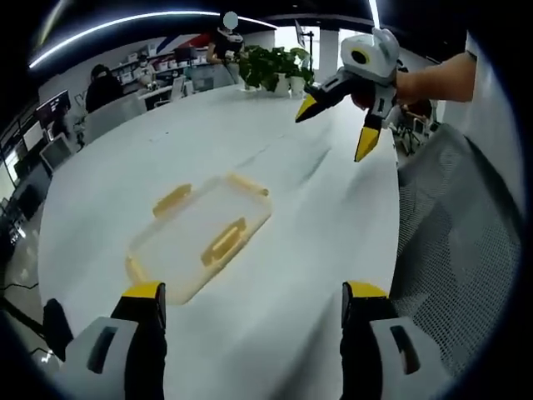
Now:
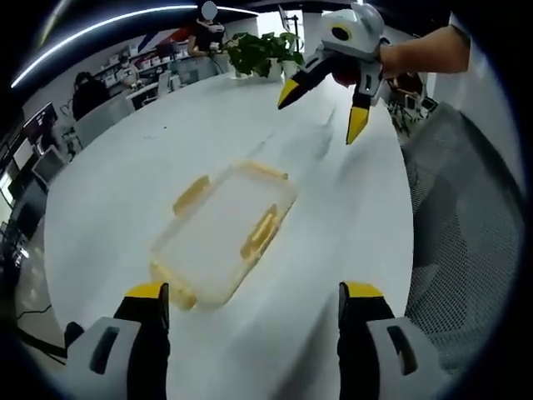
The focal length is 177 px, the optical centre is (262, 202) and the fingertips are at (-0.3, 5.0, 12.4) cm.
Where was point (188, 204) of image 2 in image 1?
[168, 208]
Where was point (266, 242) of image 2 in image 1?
[231, 253]
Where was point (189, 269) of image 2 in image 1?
[159, 268]
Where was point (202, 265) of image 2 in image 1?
[171, 266]
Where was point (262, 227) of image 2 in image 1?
[225, 239]
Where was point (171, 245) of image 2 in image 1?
[149, 244]
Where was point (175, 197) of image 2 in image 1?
[156, 201]
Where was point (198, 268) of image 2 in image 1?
[166, 268]
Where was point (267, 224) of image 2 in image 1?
[232, 236]
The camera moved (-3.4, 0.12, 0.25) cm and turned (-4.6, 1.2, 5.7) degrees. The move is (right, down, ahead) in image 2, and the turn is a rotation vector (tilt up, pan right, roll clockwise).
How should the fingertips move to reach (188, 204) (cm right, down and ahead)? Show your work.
Same point in image 1: (168, 208)
Lens distortion: too large to triangulate
Depth by eye ≈ 20.1 cm
Right of the camera ≈ -8.9 cm
Down from the camera ≈ 0.2 cm
Offset = (right, down, depth) - fingertips = (-8.9, 0.2, 20.1) - (-0.3, 5.0, 12.4) = (-8.6, -4.8, 7.7) cm
If I closed now, would that point be between the fingertips? no
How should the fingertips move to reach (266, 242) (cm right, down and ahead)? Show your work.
Same point in image 1: (231, 253)
Lens distortion: small
With the camera's turn undone = (231, 253) rotated by (4.6, -1.2, -5.7) degrees = (232, 241)
Disparity in x = 232 - 266 = -34 px
Pixels from centre = 232 - 262 = -30 px
Depth = (focal length * move right - pixels from centre * move ahead) / disparity = (177 * (-3.4) - (-30) * 0.25) / (-34) = (-601.8 - (-7.5)) / (-34) = -594.3 / (-34) = 17.5 cm
Right of the camera = (x - centre x) * depth / focal length = (266 - 262) * 17.5 / 177 = 0.4 cm
Down from the camera = (y - centre y) * depth / focal length = (242 - 202) * 17.5 / 177 = 4.0 cm
Offset = (right, down, depth) - fingertips = (0.4, 4.0, 17.5) - (-0.3, 5.0, 12.4) = (0.7, -1.0, 5.1) cm
If I closed now, would that point be between the fingertips? no
